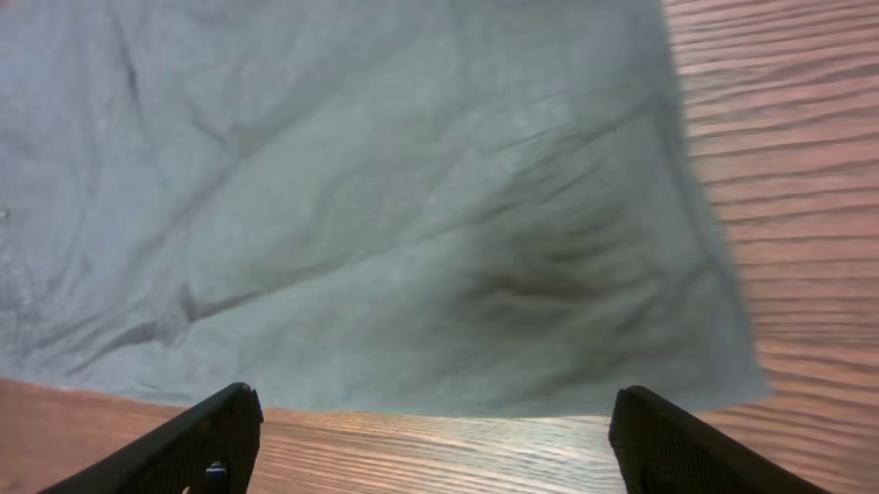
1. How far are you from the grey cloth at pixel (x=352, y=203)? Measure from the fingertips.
Approximately 165 millimetres.
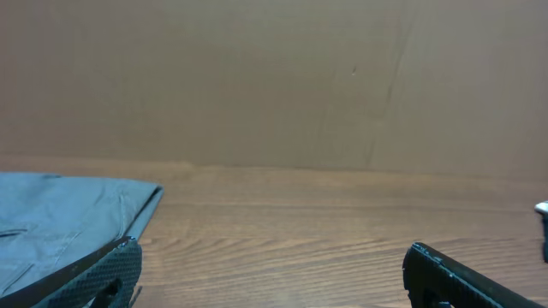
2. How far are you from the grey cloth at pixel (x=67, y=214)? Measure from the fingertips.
Approximately 388 millimetres.
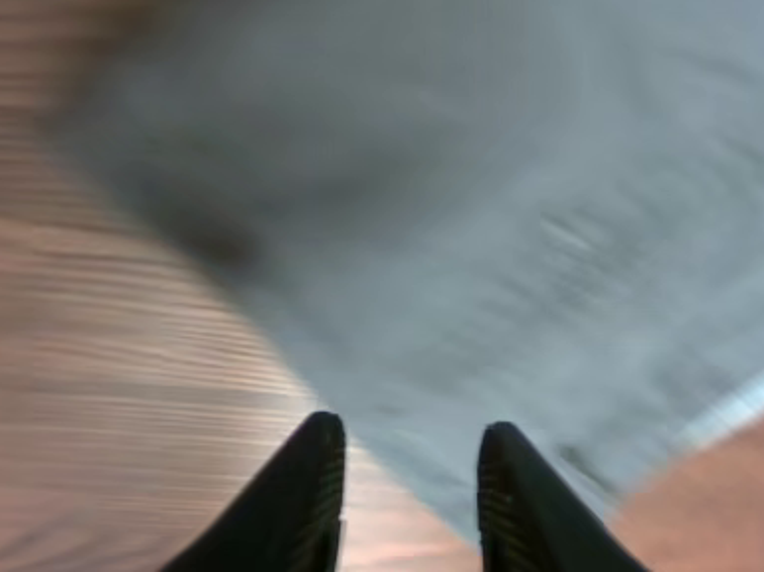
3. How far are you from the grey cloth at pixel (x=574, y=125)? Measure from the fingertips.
Approximately 166 millimetres.
